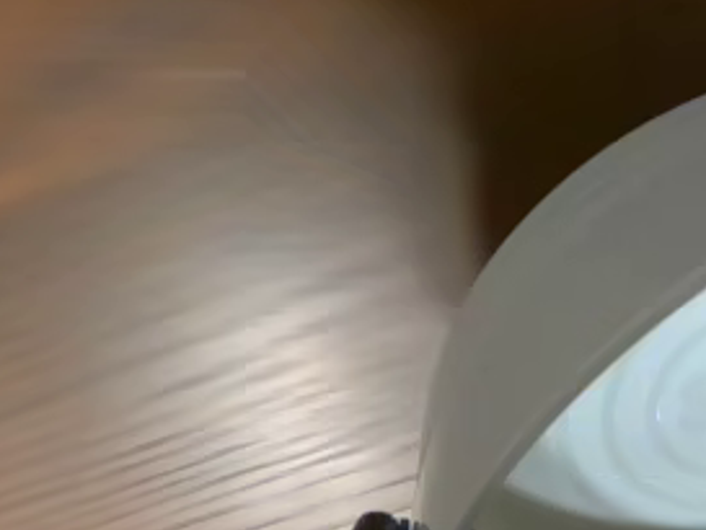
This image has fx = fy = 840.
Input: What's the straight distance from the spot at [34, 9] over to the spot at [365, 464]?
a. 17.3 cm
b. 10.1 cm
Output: b
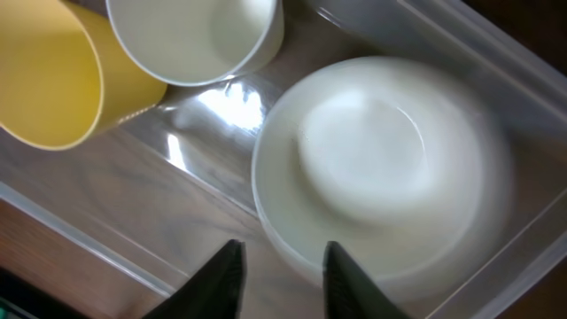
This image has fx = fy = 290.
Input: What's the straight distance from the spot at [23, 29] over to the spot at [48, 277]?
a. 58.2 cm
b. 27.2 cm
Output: b
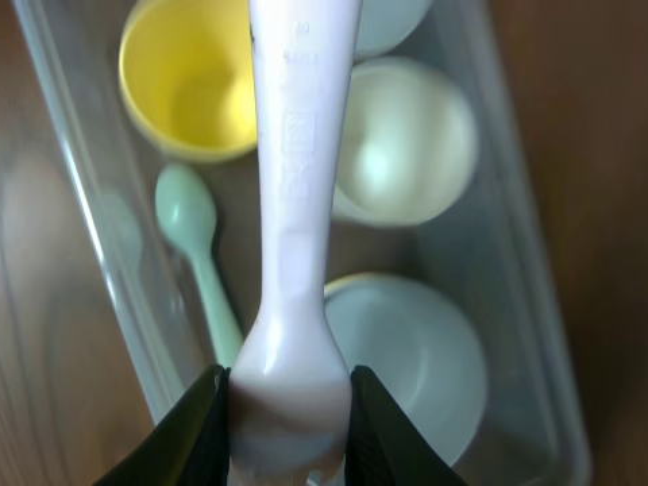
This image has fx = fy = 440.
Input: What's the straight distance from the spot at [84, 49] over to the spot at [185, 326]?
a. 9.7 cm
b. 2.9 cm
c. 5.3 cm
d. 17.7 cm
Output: d
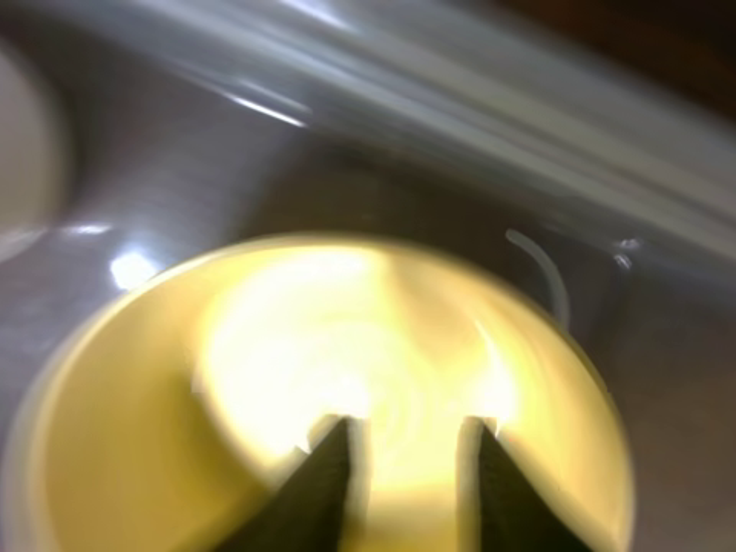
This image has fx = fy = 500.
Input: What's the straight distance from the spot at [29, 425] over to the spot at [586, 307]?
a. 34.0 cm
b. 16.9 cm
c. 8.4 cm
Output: b
